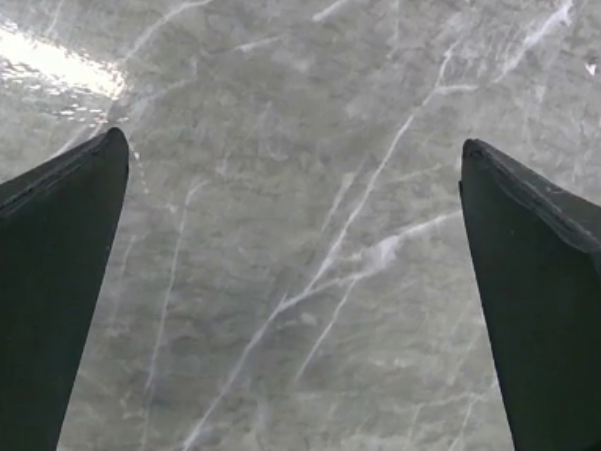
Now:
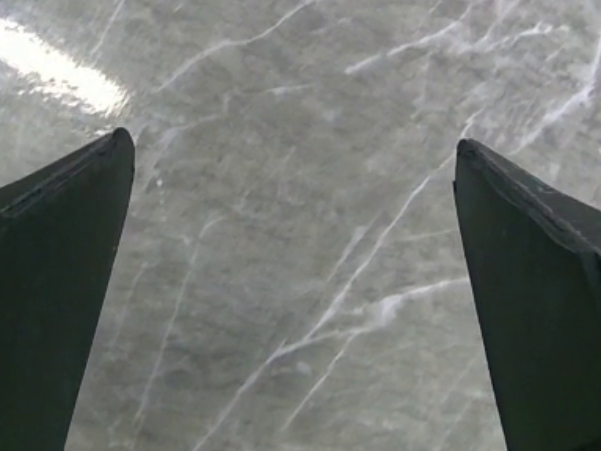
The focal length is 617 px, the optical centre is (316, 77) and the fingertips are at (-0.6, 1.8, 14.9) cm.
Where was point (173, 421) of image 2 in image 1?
[184, 386]
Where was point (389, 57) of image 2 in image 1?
out of view
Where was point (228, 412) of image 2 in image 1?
[238, 370]
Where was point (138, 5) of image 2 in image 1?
out of view
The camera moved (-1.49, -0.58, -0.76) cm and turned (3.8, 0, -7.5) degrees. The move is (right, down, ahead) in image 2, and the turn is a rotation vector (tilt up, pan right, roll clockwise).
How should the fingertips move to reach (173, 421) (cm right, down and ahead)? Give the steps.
In image 1: (184, 386)
Lens distortion: small
Without the rotation = (184, 386) rotated by (-3.8, 0, 7.5) degrees = (136, 418)
Disparity in x = 136 − 173 = -37 px
Pixels from centre = 136 − 316 = -180 px
Depth = (focal length × move right − pixels from centre × move ahead) / disparity = (617 × (-1.49) − (-180) × (-0.76)) / (-37) = (-919.33 − 136.8) / (-37) = -1056.13 / (-37) = 28.5 cm
Right of the camera ≈ -6.7 cm
Down from the camera ≈ 16.0 cm
Offset = (right, down, depth) − fingertips = (-6.7, 16.0, 28.5) − (-0.6, 1.8, 14.9) = (-6.1, 14.2, 13.6) cm
Is that point where the fingertips would close? no
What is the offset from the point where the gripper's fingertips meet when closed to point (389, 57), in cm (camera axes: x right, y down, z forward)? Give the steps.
In image 1: out of view, so can't triangulate
Depth by eye ≈ 35.3 cm
Right of the camera = (x − centre x) × depth / focal length = (389 − 316) × 35.3 / 617 = 4.2 cm
Down from the camera = (y − centre y) × depth / focal length = (57 − 77) × 35.3 / 617 = -1.1 cm
Offset = (right, down, depth) − fingertips = (4.2, -1.1, 35.3) − (-0.6, 1.8, 14.9) = (4.8, -2.9, 20.4) cm
Is that point where the fingertips would close? no
